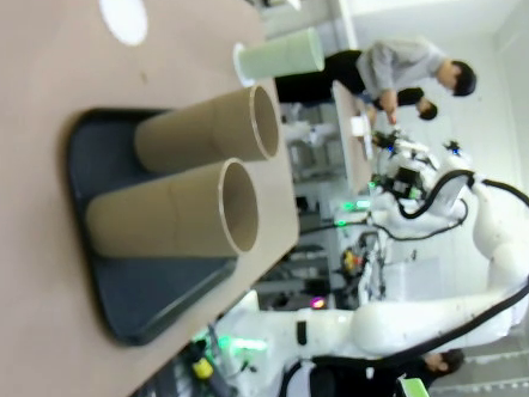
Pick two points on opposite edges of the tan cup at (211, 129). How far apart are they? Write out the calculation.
Physical span ≈ 17.0 cm
Edges: (135, 140), (277, 120)
Span in the image = sqrt((277 - 135)^2 + (140 - 120)^2) = 143 px
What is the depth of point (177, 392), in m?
0.761
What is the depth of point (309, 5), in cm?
342.1
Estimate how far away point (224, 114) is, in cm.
44.1
